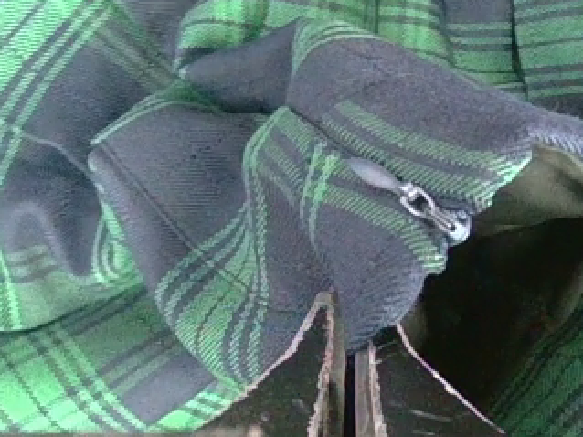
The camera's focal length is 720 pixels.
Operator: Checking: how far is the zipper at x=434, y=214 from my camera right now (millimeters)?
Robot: 127 mm.
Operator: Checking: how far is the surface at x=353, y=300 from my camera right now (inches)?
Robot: 5.0 in.
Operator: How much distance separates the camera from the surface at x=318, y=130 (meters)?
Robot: 0.154 m.
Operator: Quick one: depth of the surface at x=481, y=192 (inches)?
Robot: 5.0 in.
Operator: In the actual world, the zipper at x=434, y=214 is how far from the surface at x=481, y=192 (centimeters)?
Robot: 0.9 cm.
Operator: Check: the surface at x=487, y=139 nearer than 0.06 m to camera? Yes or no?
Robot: No.
